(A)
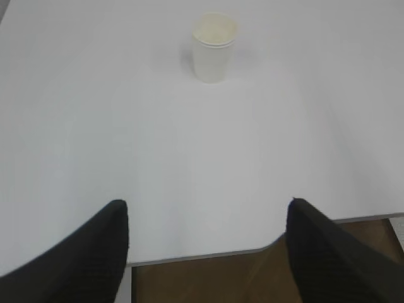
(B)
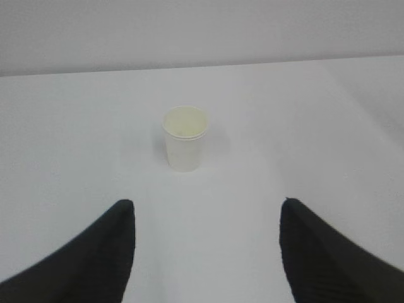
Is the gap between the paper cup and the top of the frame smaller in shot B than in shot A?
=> no
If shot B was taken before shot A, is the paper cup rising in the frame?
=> yes
